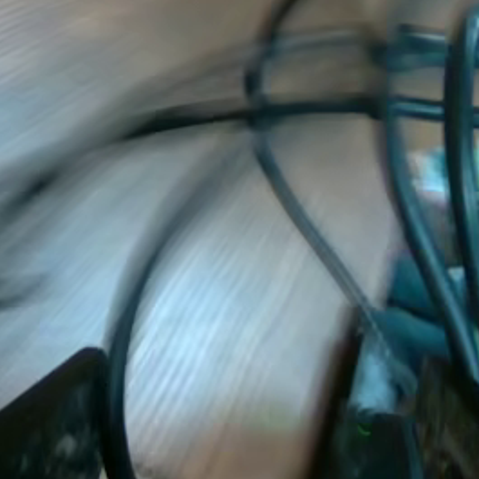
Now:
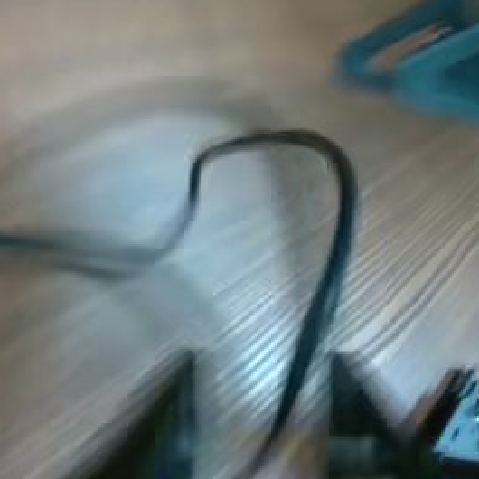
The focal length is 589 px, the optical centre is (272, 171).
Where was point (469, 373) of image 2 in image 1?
[358, 301]
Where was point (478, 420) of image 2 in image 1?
[374, 351]
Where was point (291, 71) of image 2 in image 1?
out of view
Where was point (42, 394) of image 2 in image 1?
out of view
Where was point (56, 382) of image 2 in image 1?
out of view
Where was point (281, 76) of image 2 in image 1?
out of view
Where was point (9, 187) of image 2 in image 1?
out of view
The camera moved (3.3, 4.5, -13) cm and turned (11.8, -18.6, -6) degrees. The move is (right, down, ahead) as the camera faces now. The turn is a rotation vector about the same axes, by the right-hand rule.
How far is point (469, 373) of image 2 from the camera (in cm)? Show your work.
Same point in image 1: (358, 301)
Lens distortion: small
Without the rotation = (358, 301) rotated by (-11.8, 18.6, 6) degrees = (562, 482)
Shift in y = 482 - 373 = 109 px
Pixels from centre = 482 - 171 = 311 px
Depth = (focal length · move down - pixels from centre · move ahead) / shift = (589 · 4.5 - 311 · (-13)) / 109 = (2650.5 - (-4043)) / 109 = 6693.5 / 109 = 61.4 cm
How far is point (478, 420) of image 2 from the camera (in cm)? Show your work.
Same point in image 1: (374, 351)
Lens distortion: small
Without the rotation = (374, 351) rotated by (-11.8, 18.6, 6) degrees = (581, 552)
Shift in y = 552 - 420 = 132 px
Pixels from centre = 552 - 171 = 381 px
Depth = (focal length · move down - pixels from centre · move ahead) / shift = (589 · 4.5 - 381 · (-13)) / 132 = (2650.5 - (-4953)) / 132 = 7603.5 / 132 = 57.6 cm
